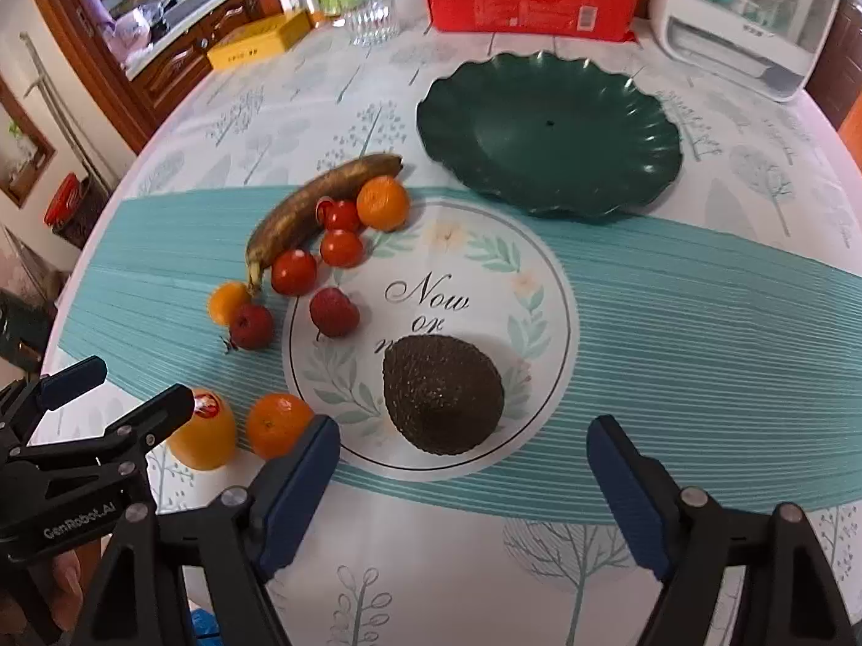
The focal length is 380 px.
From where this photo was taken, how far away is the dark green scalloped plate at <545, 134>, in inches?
12.0 in

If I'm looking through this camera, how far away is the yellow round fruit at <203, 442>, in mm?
181 mm

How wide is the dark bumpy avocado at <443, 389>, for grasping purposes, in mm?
61 mm

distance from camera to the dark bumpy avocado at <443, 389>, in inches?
7.0 in

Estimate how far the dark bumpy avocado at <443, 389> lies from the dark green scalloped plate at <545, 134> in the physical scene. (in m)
0.250 m

